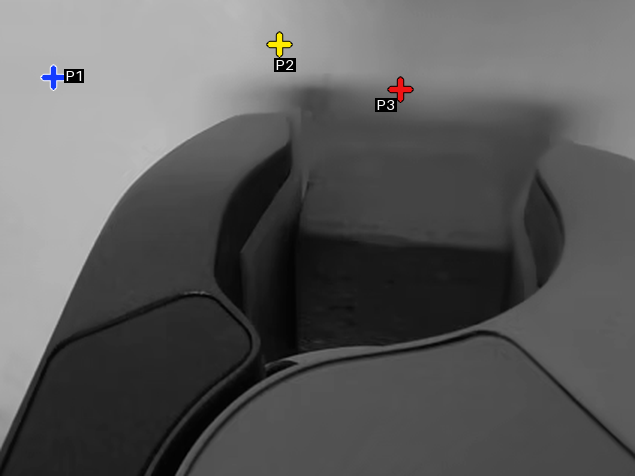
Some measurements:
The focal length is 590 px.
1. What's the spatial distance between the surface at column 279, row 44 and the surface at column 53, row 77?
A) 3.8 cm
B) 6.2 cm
B)
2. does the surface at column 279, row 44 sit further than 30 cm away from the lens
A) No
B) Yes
A)
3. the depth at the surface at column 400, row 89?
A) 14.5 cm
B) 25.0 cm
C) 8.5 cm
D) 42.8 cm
A)
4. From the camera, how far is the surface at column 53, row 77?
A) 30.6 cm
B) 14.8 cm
B)
